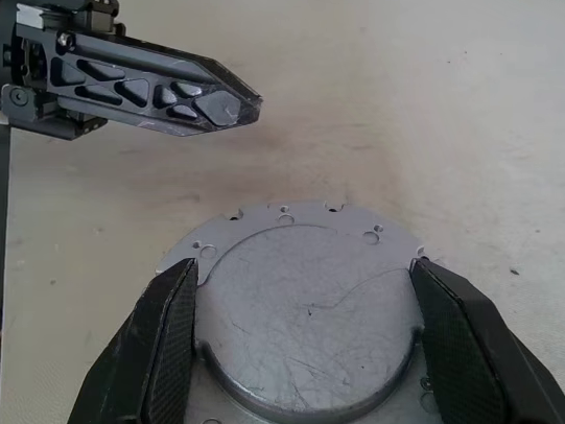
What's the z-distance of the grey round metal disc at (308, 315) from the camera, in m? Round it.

around 0.10 m

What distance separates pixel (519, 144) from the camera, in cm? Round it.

around 19 cm

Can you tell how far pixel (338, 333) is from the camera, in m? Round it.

around 0.09 m

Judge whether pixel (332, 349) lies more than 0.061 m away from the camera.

yes

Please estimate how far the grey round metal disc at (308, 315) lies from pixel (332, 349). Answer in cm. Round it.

around 1 cm

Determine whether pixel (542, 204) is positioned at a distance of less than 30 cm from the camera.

yes

